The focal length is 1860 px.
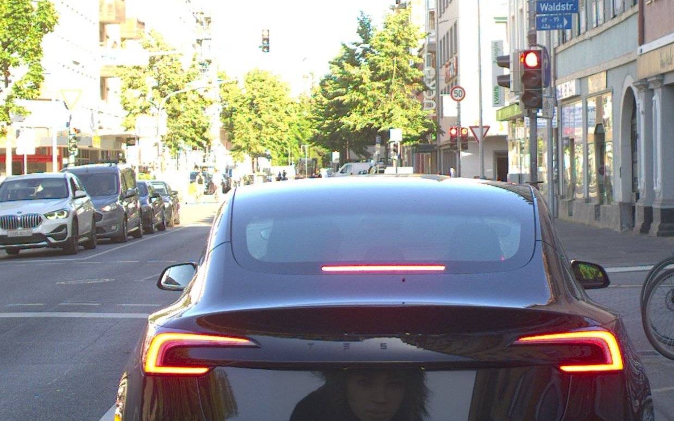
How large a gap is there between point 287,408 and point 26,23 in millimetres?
40343

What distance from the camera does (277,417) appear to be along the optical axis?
595 centimetres

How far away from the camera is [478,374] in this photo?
18.8 feet

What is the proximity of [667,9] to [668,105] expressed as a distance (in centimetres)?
199

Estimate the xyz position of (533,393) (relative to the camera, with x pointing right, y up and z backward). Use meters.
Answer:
(0.60, -0.56, -5.69)

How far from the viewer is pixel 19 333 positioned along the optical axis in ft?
56.0

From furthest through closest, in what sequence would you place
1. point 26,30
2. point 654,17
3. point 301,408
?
point 26,30
point 654,17
point 301,408

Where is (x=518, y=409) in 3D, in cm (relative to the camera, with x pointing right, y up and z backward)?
(55, -60, -565)

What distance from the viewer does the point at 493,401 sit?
5679 millimetres

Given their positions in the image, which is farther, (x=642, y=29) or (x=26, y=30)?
(x=26, y=30)

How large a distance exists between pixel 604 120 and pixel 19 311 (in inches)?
1209

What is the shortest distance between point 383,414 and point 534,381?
0.47 meters

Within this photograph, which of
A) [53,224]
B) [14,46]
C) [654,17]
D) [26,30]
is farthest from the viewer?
[26,30]

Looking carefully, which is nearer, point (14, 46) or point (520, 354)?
point (520, 354)

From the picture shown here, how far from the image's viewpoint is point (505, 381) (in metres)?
5.69

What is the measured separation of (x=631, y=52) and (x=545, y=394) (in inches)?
1501

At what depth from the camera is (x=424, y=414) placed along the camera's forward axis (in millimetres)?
5727

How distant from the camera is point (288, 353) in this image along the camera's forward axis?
5696mm

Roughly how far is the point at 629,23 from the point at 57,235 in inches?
621

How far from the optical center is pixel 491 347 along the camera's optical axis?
5798 mm

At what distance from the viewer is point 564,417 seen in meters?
5.80

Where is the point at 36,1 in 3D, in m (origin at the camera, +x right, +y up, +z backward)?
(-8.36, 5.76, -51.87)
